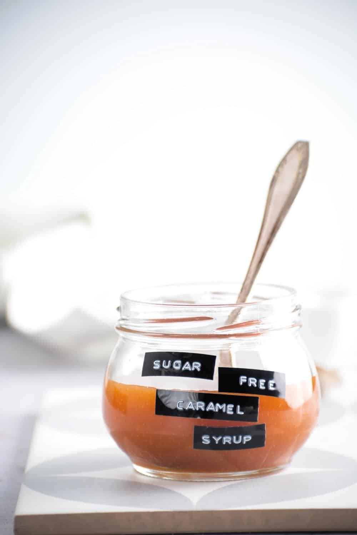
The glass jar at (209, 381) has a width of 0.081 meters.
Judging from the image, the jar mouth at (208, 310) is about 0.070 meters long.
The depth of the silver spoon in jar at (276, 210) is 0.351 meters.
